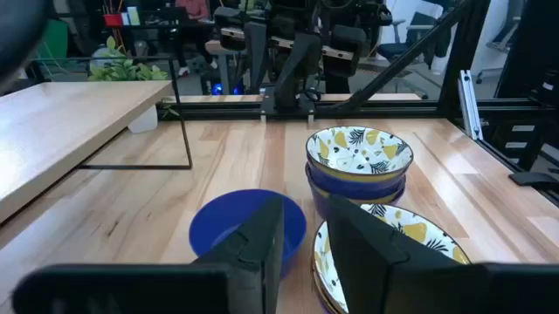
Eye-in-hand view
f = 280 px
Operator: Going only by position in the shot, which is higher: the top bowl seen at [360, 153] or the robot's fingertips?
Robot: The top bowl seen at [360, 153].
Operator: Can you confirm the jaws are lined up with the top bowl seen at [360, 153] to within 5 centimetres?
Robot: No.
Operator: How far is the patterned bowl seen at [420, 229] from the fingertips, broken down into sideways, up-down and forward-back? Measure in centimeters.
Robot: 11.1 centimetres right, 8.6 centimetres down, 11.4 centimetres forward.
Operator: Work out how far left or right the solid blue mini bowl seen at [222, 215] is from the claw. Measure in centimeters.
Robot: 7.7 centimetres left.
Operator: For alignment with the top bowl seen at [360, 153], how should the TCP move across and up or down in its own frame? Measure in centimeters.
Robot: 9.5 centimetres right, 6.7 centimetres down.
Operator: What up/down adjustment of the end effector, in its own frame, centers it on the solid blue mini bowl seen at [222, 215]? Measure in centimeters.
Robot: 10.9 centimetres down.
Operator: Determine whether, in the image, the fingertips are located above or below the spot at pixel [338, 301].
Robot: Above.
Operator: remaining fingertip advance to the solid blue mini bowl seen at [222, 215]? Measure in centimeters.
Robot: 17.8 centimetres.
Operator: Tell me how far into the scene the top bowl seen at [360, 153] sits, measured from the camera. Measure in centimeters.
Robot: 38.1 centimetres.
